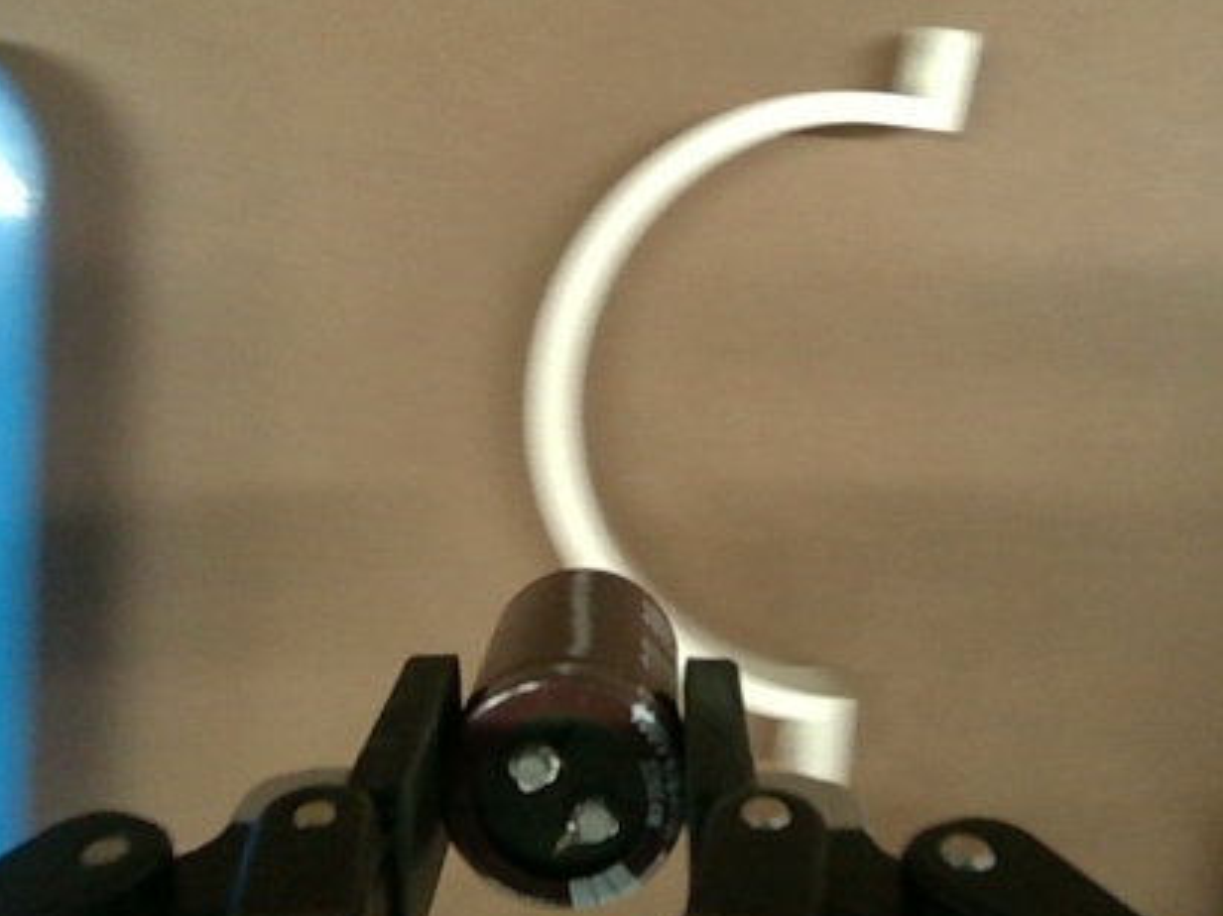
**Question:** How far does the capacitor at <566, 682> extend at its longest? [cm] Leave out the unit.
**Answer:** 4.7

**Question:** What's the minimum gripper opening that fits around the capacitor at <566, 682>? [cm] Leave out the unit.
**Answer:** 2.7

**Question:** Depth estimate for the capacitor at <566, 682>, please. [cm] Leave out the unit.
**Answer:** 13.9

